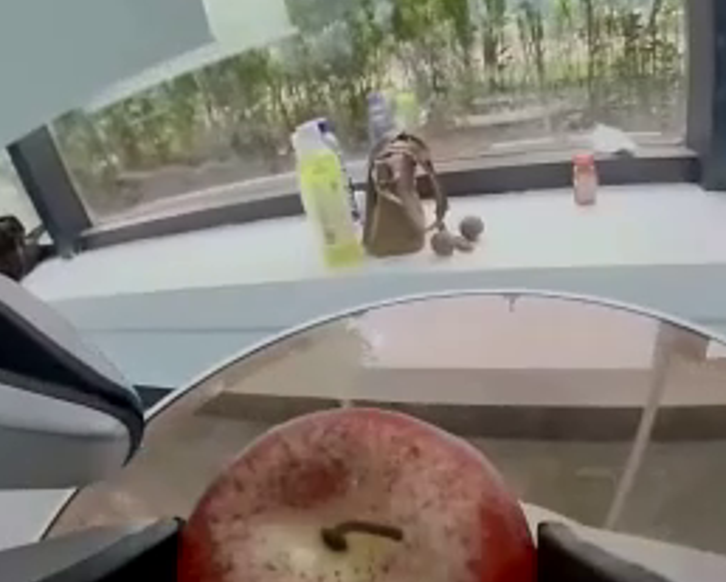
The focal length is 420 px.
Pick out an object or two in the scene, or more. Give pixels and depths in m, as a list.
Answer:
- yellow bottle [322,189]: 0.660 m
- brown bag [403,195]: 0.647 m

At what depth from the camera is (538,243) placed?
2.157 ft

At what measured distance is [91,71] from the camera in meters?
0.850

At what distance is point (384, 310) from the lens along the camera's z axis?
1.481ft

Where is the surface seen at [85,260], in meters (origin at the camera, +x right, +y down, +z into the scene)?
(-0.886, -0.108, 1.215)

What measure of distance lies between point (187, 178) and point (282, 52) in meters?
0.479

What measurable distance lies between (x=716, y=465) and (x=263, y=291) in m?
0.696

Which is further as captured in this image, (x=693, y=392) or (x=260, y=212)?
(x=260, y=212)

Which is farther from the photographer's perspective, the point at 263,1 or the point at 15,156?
the point at 15,156

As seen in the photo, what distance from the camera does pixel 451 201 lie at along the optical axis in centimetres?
88.7

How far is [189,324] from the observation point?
88.1 centimetres

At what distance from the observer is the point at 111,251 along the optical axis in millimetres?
1213

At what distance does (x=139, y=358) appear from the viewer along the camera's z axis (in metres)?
1.022

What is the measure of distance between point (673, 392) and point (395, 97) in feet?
2.701

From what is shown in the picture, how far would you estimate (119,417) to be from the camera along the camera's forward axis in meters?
0.134

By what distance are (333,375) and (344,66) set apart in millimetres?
774

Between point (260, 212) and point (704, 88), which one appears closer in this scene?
point (704, 88)

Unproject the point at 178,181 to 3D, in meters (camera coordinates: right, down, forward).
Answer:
(-0.548, -0.333, 1.192)
